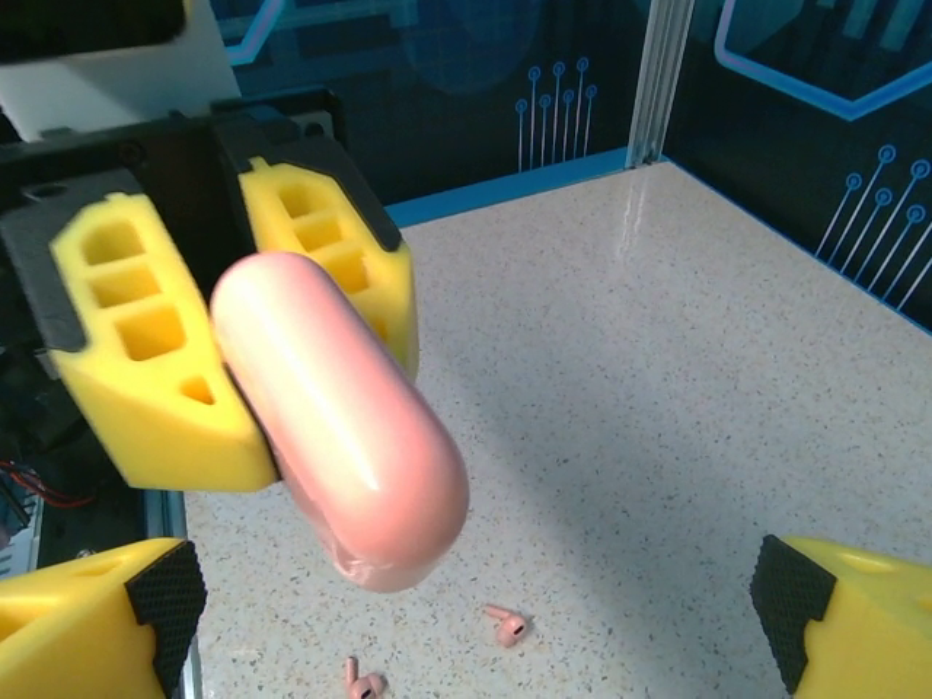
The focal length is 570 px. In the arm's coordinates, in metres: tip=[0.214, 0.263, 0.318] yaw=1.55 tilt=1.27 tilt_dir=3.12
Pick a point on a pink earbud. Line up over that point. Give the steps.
Pink earbud: pixel (513, 626)
Where the gripper would land: (476, 567)
Gap right in the picture ≈ 0.021 m
Gap up in the picture ≈ 0.102 m (as if seen from straight overhead; perspective puts the point's pixel below the landing spot)
Picture right, in the arm's axes = (cos(yaw), sin(yaw)) = (cos(1.55), sin(1.55)) = (0.021, 1.000)
Picture up, in the arm's axes = (-sin(yaw), cos(yaw)) = (-1.000, 0.021)
Move = gap right × picture right + gap up × picture up = 0.021 × (0.021, 1.000) + 0.102 × (-1.000, 0.021) = (-0.102, 0.023) m
New position = tip + move = (0.214, 0.263) + (-0.102, 0.023) = (0.112, 0.286) m
Distance to move = √((-0.102)² + 0.023²) = 0.105 m
Lined up before moving (within 0.02 m)? 0.105 ≥ 0.02, so no
